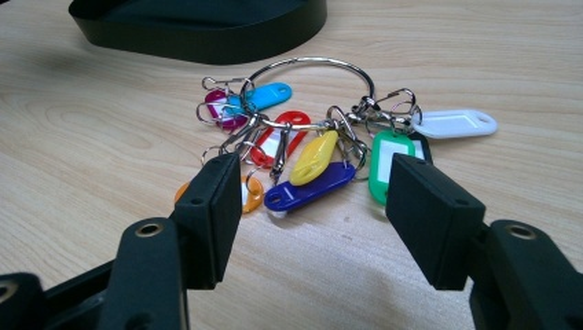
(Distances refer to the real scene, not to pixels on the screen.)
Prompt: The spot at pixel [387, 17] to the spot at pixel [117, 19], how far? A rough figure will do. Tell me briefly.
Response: Straight line: 0.31 m.

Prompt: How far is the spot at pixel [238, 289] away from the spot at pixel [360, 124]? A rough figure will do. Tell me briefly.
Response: Approximately 0.11 m.

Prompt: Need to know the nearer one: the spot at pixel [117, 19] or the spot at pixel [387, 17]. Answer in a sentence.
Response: The spot at pixel [387, 17] is nearer the lens.

